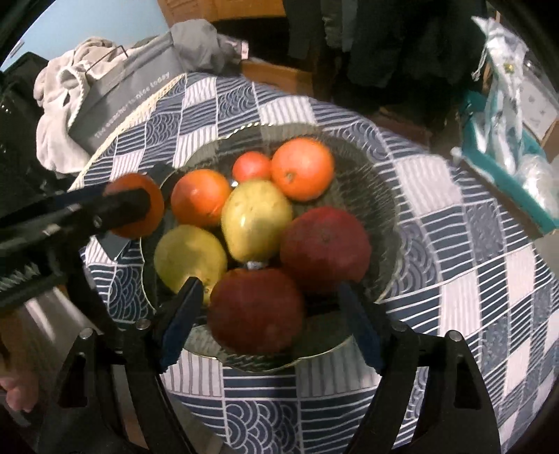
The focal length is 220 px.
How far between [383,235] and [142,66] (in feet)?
1.811

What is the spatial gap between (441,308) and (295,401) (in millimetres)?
157

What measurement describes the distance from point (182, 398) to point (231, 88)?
0.446 meters

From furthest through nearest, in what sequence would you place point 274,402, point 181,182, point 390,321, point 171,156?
point 171,156, point 181,182, point 274,402, point 390,321

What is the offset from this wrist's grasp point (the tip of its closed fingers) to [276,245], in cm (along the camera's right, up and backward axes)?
(0.4, 2.0, -4.9)

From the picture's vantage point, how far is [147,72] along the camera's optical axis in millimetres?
338

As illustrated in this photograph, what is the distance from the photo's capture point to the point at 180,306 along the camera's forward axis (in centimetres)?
8.2

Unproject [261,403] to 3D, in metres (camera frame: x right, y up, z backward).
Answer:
(-0.008, -0.159, -0.145)

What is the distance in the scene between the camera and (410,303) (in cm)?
14.9

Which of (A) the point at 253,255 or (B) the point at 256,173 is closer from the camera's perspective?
(A) the point at 253,255

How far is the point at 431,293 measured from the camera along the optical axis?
147 mm

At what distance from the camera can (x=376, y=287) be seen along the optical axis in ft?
0.465

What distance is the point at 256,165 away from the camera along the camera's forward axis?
21.5 cm

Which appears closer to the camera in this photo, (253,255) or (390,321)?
(390,321)

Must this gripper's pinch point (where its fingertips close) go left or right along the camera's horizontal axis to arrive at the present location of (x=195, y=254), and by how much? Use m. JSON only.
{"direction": "left", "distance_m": 0.060}

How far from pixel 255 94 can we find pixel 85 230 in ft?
1.027

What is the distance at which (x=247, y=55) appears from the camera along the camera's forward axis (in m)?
0.668

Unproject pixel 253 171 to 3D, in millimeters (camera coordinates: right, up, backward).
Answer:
(-17, 55, -215)

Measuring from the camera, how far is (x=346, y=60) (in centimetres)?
38.1

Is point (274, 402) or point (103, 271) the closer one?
point (274, 402)

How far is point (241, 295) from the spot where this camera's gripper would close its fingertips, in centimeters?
2.1

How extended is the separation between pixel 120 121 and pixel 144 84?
0.103 meters

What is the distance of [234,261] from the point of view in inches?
7.72

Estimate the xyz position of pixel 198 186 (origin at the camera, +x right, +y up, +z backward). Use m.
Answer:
(-0.068, 0.037, -0.192)

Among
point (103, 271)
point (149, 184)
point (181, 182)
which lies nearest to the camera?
point (149, 184)

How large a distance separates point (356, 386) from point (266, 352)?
0.086 metres

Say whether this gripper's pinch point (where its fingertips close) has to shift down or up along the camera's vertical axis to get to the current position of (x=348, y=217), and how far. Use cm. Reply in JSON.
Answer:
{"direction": "up", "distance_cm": 4.3}
